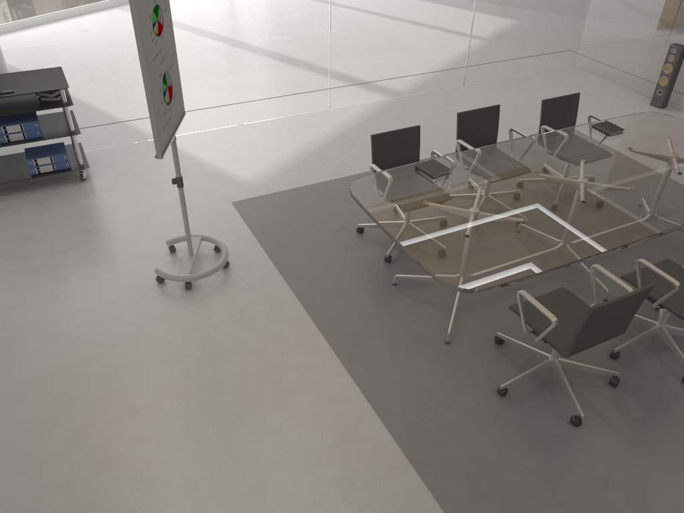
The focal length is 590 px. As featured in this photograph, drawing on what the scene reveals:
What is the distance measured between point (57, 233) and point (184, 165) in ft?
4.54

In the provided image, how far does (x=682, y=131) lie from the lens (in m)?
4.64

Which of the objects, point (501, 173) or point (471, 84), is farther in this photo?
point (471, 84)

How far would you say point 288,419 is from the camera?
3210 mm

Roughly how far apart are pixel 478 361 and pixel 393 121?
362cm

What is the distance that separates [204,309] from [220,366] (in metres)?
0.54

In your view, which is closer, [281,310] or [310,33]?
[281,310]

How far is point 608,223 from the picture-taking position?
3.53 meters

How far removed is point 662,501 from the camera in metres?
2.86

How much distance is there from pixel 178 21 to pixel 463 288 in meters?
4.03

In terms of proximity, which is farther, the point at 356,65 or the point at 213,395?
the point at 356,65

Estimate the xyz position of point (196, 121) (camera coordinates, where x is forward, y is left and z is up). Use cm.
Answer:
(610, 150, 139)

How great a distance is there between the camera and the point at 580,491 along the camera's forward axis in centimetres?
289

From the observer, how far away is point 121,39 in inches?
211

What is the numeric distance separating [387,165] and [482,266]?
5.08 ft

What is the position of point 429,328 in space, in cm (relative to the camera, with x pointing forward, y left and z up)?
(381, -56, -47)

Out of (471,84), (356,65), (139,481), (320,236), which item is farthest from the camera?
(471,84)

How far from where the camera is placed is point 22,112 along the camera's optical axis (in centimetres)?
472

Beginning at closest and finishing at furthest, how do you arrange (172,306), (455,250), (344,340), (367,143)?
(455,250), (344,340), (172,306), (367,143)

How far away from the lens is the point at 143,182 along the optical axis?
5.28 m

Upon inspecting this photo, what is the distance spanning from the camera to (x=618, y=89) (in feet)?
24.4

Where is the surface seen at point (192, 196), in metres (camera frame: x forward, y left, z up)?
(5.10, 1.29, 0.51)

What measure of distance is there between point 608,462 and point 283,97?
15.7 feet
